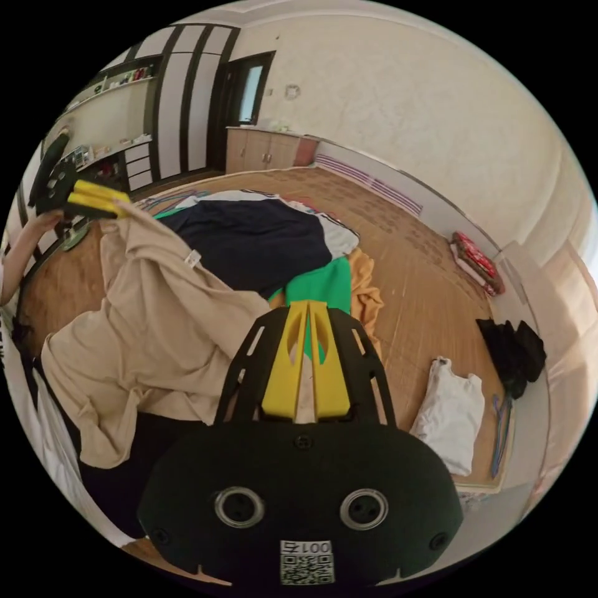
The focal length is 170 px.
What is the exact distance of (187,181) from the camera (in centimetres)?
195.3

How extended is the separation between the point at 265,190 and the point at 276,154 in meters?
1.047

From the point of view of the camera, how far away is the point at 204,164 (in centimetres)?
209.7

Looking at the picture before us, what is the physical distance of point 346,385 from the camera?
0.067m

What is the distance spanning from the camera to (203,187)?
0.729 m

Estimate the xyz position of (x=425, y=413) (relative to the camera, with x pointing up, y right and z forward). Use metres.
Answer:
(-0.242, 0.281, 0.288)

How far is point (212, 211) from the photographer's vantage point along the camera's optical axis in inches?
17.51

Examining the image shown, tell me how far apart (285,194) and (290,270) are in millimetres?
720

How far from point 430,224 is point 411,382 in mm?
1702

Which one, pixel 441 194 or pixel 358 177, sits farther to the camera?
pixel 358 177

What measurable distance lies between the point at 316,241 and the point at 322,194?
0.773 m

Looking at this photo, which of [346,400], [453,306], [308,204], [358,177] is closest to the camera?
[346,400]

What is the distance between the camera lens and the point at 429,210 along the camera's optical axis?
4.139 ft

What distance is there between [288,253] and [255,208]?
26.5 centimetres

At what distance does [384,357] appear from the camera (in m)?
0.391

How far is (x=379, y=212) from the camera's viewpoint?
3.535 feet

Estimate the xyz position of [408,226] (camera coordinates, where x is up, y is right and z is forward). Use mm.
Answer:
(606, 821, 1110)

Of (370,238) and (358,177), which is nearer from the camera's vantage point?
(370,238)

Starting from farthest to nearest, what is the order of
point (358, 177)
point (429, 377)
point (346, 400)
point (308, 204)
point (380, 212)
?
point (358, 177) > point (380, 212) > point (308, 204) > point (429, 377) > point (346, 400)

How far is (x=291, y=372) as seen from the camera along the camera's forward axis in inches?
2.87

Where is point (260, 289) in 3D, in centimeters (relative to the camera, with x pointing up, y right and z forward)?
(3.3, -8.0, 34.0)

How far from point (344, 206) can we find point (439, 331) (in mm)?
853

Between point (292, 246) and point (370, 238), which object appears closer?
point (292, 246)
